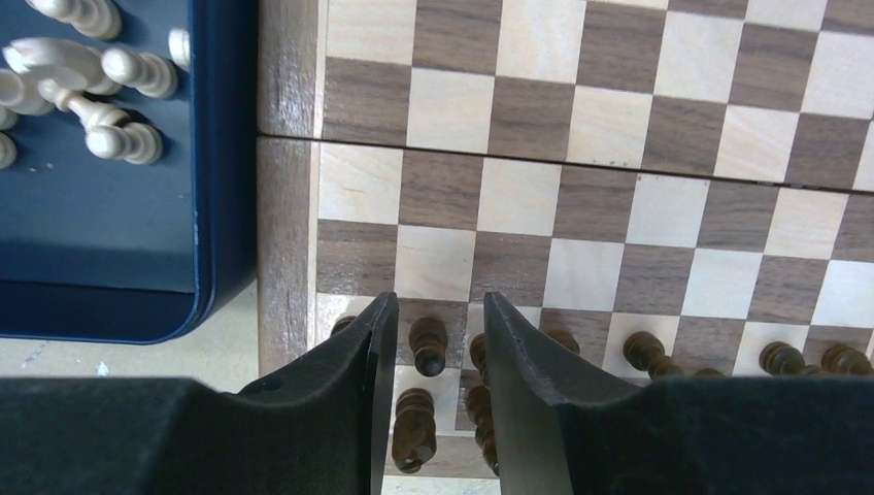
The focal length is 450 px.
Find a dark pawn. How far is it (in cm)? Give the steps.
Location: (429, 340)
Opposite edges: (428, 318), (428, 376)
Size in the image = 376 − 318 = 58 px
Actual size ≈ 2.3 cm
Distance = focal length × actual size / size in the image = 450 × 2.3 / 58 = 17.8 cm
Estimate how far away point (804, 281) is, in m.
0.191
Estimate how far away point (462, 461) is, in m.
0.201
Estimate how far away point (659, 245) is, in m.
0.183
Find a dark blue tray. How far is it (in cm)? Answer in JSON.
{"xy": [129, 236], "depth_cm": 19.1}
